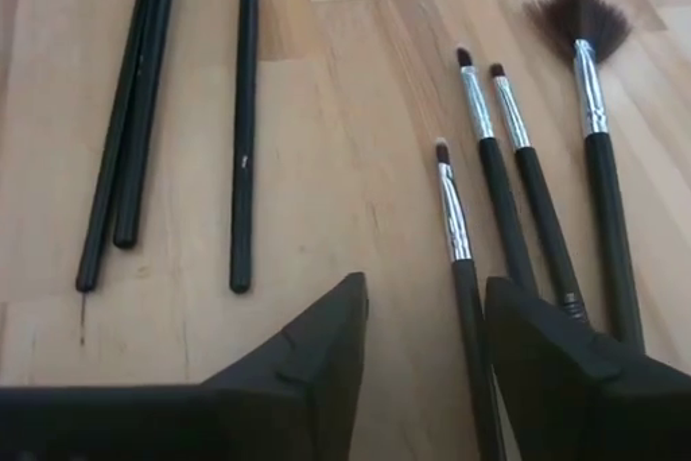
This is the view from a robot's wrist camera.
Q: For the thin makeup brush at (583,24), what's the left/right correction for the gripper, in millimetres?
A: Right 56 millimetres
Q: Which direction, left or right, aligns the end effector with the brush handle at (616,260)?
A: Right
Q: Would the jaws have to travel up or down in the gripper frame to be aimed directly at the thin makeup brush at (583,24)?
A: Up
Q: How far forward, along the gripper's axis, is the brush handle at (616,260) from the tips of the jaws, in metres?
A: 0.006 metres
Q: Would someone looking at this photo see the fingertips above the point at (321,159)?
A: No
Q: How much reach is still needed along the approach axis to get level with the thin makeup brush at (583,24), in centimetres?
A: 6.5 centimetres
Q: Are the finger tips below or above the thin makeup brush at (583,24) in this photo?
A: Below
